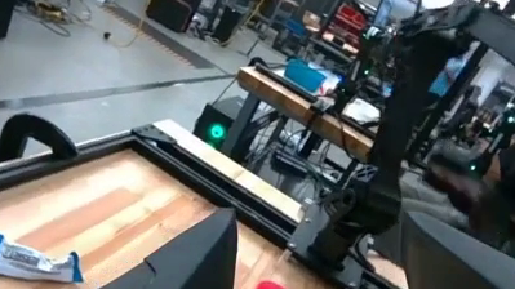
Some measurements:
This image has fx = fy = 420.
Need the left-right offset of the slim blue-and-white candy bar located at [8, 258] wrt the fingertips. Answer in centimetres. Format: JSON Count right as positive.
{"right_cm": -26.5}
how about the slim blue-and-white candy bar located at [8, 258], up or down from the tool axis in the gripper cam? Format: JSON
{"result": "down"}
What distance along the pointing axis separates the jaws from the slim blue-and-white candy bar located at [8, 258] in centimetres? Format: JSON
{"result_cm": 22.9}
